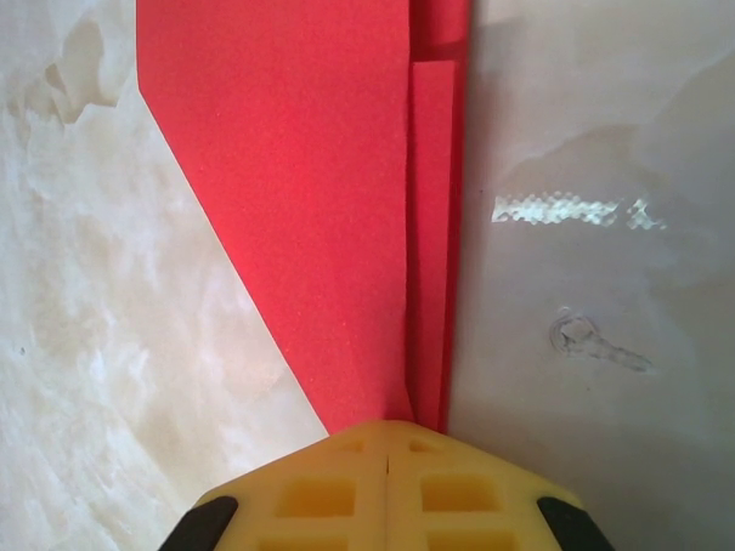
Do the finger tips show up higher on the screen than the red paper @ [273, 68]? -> no
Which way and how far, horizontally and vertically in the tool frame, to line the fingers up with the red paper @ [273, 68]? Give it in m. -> left 0.024, up 0.066
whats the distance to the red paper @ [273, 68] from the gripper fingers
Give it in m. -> 0.079
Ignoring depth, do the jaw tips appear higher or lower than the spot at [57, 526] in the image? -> higher
